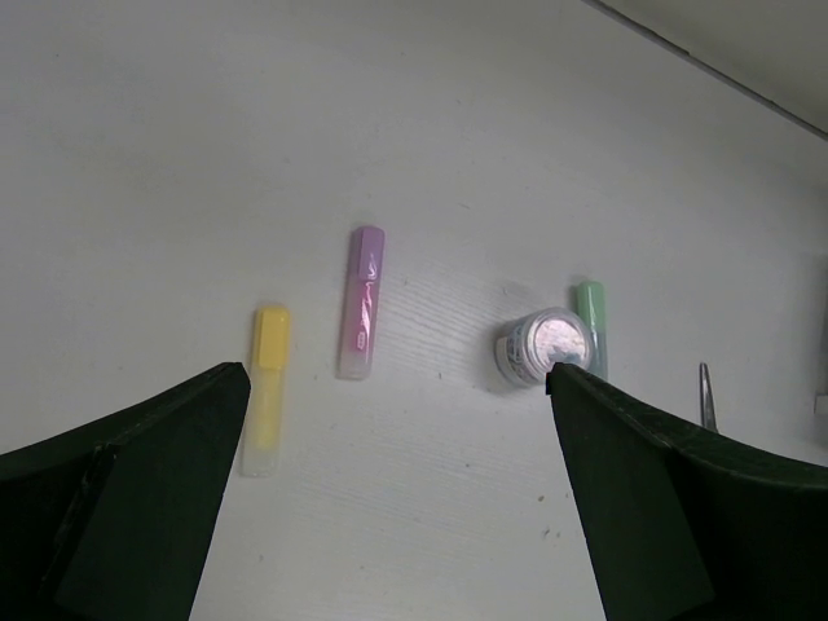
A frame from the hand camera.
> If this photo were turned upside down, which would then appear higher in it: the purple highlighter near (369, 238) or the yellow highlighter near (272, 339)?
The yellow highlighter.
> Suppose a half-photo thumbnail must exclude the yellow highlighter near (272, 339). Which half, right or left, should it show?
Right.
